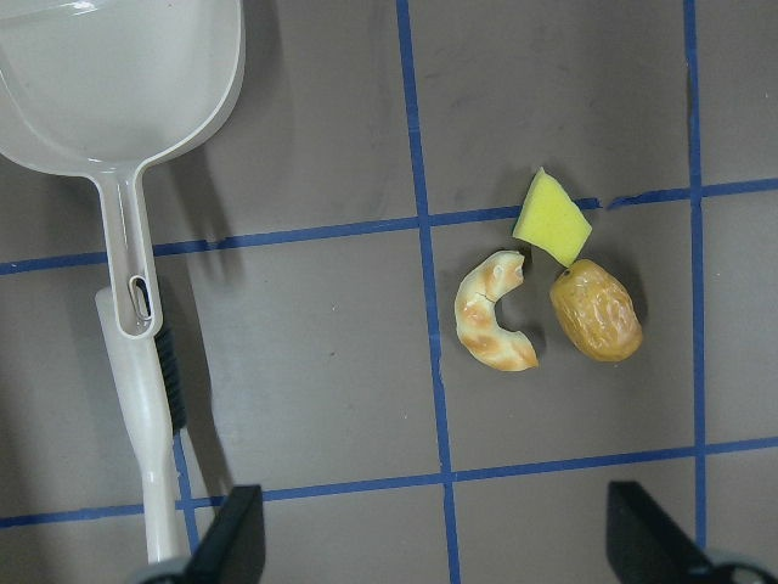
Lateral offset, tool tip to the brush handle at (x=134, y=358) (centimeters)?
Left by 21.9 centimeters.

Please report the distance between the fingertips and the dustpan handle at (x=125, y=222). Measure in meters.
About 0.348 meters.

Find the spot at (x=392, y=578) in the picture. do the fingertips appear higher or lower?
Higher.

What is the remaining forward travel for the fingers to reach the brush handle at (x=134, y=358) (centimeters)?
About 28.4 centimeters.

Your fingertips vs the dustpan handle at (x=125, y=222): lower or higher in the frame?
Lower.

